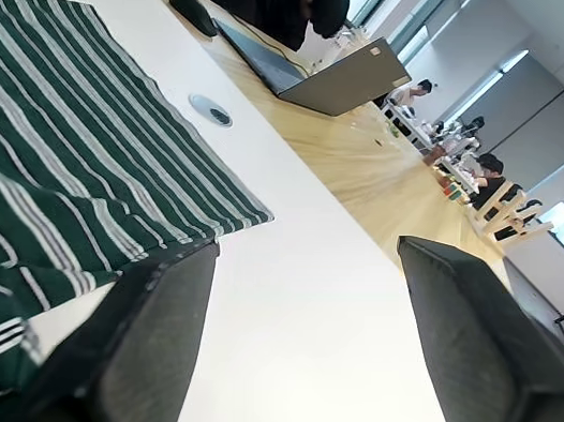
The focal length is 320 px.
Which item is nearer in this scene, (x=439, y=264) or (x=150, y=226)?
(x=439, y=264)

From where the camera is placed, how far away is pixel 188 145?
0.330 m

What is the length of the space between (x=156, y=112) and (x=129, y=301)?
308mm

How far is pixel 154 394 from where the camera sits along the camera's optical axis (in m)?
0.066

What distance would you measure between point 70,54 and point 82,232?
21.2 centimetres

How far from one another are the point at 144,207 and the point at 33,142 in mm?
75

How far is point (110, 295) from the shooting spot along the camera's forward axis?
0.212ft

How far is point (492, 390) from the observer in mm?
53

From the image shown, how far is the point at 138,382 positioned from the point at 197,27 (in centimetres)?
69.4

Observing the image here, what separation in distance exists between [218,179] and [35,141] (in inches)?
5.43

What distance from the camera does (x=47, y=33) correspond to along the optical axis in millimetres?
313

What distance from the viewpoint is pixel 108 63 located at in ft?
1.129

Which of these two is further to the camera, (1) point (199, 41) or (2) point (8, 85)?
(1) point (199, 41)

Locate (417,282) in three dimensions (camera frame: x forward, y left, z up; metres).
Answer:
(0.086, -0.037, -0.019)

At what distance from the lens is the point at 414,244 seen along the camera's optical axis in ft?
0.294

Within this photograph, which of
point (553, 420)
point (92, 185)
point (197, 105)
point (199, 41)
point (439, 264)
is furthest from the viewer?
point (199, 41)

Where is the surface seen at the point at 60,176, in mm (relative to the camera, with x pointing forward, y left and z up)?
(215, 138, 21)

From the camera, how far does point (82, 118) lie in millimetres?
266

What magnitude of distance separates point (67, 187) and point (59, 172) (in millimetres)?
14

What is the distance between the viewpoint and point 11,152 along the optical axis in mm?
204

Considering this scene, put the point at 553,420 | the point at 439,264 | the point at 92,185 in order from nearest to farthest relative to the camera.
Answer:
the point at 553,420 < the point at 439,264 < the point at 92,185

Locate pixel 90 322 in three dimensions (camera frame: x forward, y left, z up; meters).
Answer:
(0.061, 0.036, -0.021)

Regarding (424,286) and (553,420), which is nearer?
(553,420)
